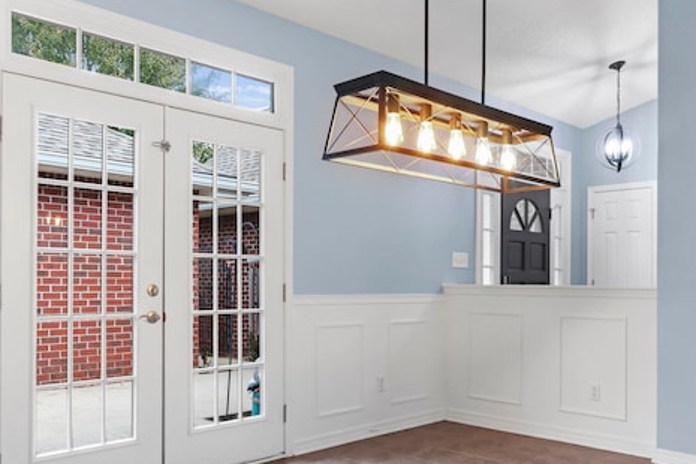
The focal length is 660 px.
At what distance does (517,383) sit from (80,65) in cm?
345

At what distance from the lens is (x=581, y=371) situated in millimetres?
4364

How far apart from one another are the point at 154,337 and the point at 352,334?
1445mm

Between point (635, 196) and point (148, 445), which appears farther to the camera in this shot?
point (635, 196)

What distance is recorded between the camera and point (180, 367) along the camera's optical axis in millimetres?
3571

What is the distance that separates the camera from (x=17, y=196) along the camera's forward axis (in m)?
3.05

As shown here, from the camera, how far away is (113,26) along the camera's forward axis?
11.1 feet

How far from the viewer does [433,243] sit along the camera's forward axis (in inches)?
204

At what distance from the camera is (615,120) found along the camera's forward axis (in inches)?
268

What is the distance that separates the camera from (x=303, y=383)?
4161mm

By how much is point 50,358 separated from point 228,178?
1.36 metres

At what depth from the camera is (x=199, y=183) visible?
3.73 m

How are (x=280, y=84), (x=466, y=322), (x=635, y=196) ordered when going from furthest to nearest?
(x=635, y=196)
(x=466, y=322)
(x=280, y=84)

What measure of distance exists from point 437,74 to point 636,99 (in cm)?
245

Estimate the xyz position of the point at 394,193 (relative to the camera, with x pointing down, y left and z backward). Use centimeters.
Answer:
(-28, -34, -488)

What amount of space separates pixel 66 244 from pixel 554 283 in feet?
16.0

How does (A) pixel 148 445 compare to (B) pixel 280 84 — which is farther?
(B) pixel 280 84

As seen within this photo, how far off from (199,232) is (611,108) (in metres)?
4.64

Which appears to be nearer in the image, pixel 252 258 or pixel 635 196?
pixel 252 258

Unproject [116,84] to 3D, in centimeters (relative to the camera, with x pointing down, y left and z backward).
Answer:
(-73, 116, -339)

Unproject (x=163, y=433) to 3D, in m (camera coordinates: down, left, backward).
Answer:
(1.06, 0.97, -3.49)

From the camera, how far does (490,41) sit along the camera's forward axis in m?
4.83

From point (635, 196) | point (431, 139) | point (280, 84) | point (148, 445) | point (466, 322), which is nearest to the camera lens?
point (431, 139)
